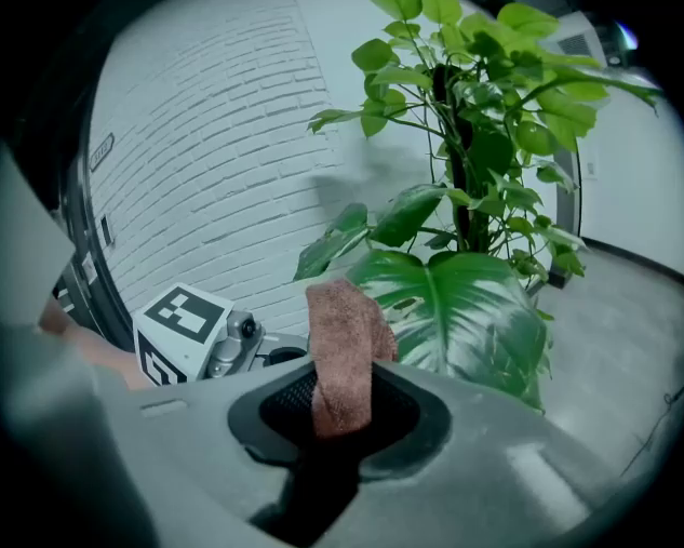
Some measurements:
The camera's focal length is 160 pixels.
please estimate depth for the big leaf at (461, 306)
119mm
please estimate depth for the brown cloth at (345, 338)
93mm
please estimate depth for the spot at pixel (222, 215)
501mm
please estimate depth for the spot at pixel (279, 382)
67mm
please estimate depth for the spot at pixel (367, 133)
399mm
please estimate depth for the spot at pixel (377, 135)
493mm
